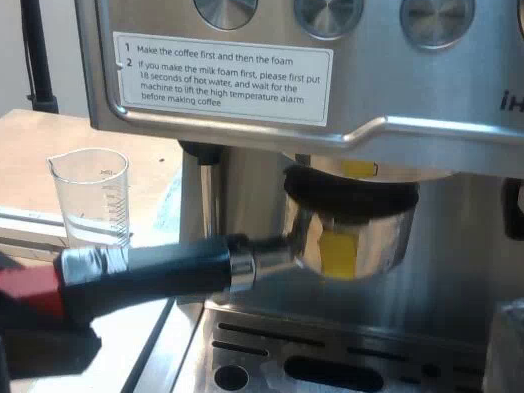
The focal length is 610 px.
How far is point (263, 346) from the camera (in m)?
0.363
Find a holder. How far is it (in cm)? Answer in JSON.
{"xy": [349, 239], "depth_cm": 25.0}
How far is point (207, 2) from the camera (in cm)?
18.3
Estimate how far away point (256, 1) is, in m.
0.180
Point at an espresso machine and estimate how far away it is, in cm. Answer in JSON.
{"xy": [309, 37], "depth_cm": 18.3}
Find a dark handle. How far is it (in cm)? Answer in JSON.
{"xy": [159, 267], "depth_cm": 26.0}
